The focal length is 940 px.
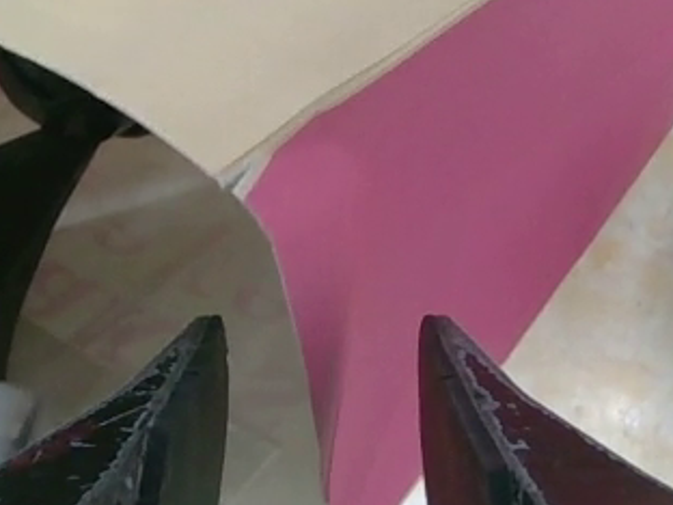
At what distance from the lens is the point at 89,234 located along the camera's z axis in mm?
301

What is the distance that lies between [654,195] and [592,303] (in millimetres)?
49

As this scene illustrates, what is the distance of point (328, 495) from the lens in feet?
0.553

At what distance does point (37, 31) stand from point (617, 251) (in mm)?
282

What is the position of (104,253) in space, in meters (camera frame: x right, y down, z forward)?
(-0.073, 0.000, 0.295)

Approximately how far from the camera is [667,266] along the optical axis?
35.6cm

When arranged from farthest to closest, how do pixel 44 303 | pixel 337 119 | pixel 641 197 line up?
pixel 641 197 → pixel 44 303 → pixel 337 119

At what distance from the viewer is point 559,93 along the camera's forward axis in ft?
0.669

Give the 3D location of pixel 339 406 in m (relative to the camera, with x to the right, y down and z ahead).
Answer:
(0.001, 0.026, 0.158)

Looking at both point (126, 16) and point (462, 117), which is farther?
point (462, 117)

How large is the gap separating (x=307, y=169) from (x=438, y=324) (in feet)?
0.107

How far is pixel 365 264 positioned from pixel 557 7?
0.075m

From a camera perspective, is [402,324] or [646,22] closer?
[402,324]

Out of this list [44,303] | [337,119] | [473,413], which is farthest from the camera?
[44,303]

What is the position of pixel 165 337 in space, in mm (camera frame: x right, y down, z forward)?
(-49, 24, 270)

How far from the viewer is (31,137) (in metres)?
0.278

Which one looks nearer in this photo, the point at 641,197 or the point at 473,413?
the point at 473,413

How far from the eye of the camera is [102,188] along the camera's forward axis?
1.040ft

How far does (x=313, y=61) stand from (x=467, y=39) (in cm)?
3.4

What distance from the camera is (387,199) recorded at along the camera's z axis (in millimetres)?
146

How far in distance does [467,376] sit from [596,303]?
0.269m

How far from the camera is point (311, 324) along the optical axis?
0.453ft

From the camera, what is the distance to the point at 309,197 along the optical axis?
12.5cm
